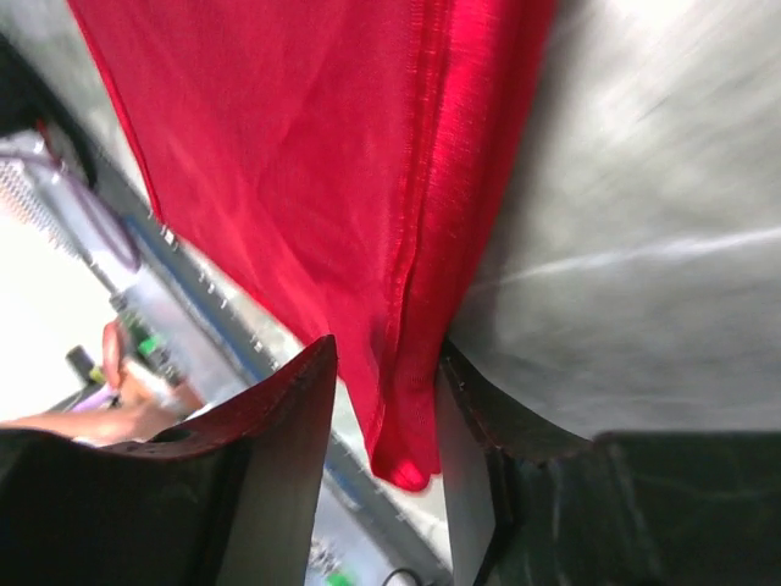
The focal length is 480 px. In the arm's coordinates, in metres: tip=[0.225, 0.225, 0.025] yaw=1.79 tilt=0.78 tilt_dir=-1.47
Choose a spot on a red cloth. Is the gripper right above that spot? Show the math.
Red cloth: pixel (326, 143)
Going straight down, the gripper lands at: (382, 349)
Gap right in the picture ≈ -0.030 m
Gap up in the picture ≈ 0.055 m
Picture right, in the arm's axes = (cos(yaw), sin(yaw)) = (cos(1.79), sin(1.79)) = (-0.217, 0.976)
Picture up, in the arm's axes = (-sin(yaw), cos(yaw)) = (-0.976, -0.217)
Move = gap right × picture right + gap up × picture up = -0.030 × (-0.217, 0.976) + 0.055 × (-0.976, -0.217) = (-0.047, -0.041) m
New position = tip + move = (0.225, 0.225) + (-0.047, -0.041) = (0.178, 0.184) m
Length of the move = √((-0.047)² + (-0.041)²) = 0.062 m
Lined up (within 0.02 m)? 0.062 ≥ 0.02, so no
